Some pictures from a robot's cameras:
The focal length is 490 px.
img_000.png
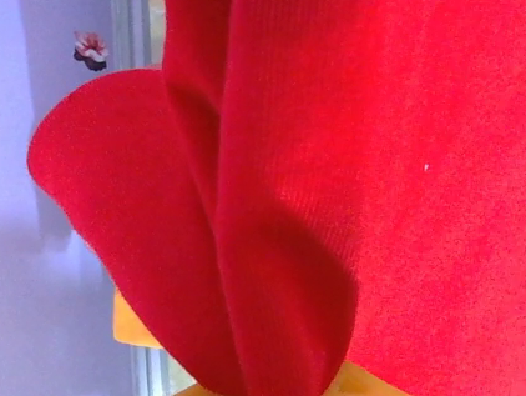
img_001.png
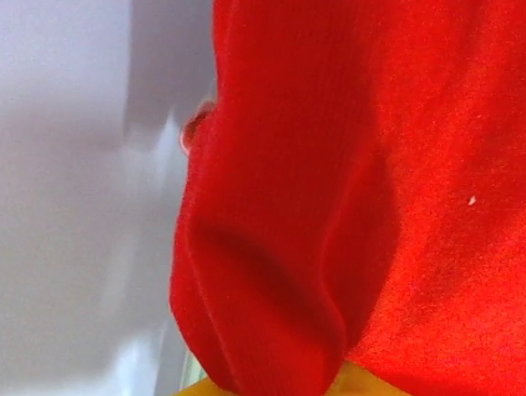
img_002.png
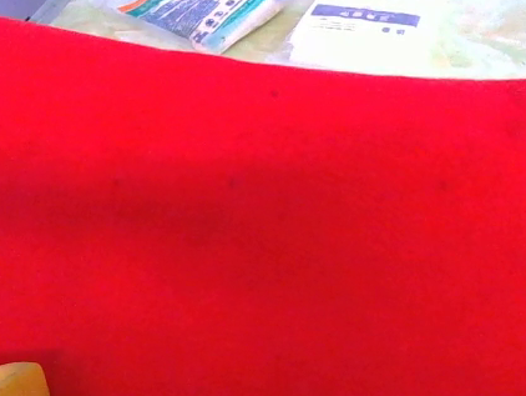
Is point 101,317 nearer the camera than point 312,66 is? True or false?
True

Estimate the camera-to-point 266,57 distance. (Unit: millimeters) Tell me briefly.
Roughly 281 mm from the viewpoint.

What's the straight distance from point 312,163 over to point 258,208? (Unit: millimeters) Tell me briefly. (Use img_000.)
It comes to 9 mm.

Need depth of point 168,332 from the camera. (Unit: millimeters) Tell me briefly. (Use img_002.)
Roughly 96 mm.

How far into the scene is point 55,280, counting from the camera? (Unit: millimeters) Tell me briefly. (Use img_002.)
104 mm or so.

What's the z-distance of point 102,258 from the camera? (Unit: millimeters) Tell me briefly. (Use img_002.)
I'd estimate 105 mm.

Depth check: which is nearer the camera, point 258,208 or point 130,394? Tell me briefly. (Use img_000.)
That would be point 258,208.

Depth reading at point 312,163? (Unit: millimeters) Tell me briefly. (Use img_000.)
63 mm.

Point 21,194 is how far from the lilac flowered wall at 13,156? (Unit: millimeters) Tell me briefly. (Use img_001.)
roughly 19 mm

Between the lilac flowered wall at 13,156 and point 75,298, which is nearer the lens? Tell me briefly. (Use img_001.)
The lilac flowered wall at 13,156 is nearer.

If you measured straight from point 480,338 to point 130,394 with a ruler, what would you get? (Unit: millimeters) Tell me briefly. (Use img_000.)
Roughly 398 mm.

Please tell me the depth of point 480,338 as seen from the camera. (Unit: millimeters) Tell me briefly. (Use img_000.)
About 200 mm from the camera.

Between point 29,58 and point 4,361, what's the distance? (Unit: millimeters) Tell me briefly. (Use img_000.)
Around 240 mm, point to point.

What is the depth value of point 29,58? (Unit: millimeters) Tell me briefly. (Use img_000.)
Close to 409 mm.

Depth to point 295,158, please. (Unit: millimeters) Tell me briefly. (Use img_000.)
It's about 62 mm away.

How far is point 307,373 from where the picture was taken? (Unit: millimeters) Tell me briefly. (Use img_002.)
Looks like 90 mm.

